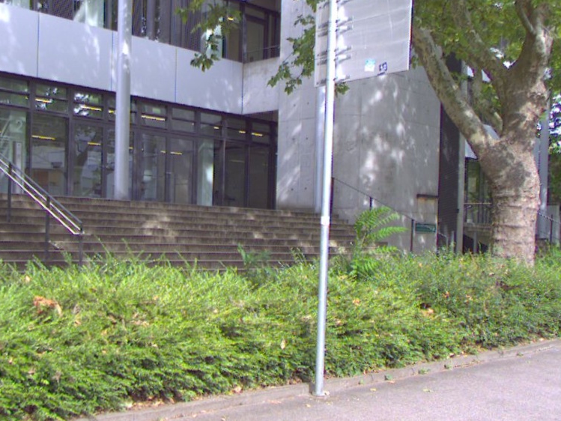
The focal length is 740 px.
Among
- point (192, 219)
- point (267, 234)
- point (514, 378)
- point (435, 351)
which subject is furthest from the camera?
point (267, 234)

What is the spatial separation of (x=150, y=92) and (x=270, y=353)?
655 inches

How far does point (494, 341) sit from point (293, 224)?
963cm

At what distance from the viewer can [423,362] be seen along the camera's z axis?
853 cm

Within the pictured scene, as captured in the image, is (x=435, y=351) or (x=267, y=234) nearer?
(x=435, y=351)

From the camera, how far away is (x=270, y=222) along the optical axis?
1907 cm

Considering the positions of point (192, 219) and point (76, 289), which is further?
point (192, 219)

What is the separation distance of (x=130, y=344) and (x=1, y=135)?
16015 mm

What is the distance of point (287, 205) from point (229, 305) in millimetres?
17330

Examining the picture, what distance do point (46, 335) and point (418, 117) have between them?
2029cm

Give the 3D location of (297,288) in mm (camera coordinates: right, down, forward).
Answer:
(184, 879, 8823)

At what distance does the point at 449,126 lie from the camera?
2586cm

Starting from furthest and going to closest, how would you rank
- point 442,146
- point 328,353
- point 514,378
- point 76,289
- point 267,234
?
1. point 442,146
2. point 267,234
3. point 514,378
4. point 328,353
5. point 76,289

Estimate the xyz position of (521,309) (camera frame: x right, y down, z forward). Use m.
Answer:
(2.90, 1.17, 9.77)

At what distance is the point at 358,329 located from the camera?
7973 mm

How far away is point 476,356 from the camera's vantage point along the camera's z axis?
944 centimetres

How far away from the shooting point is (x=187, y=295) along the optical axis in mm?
6605

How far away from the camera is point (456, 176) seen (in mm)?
26205

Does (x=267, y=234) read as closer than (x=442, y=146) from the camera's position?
Yes

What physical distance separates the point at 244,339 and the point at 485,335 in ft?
13.8

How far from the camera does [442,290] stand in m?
9.61

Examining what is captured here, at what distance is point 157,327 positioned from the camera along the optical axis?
5.71 meters

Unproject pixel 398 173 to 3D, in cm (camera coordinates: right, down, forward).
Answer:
(342, -104, 2341)
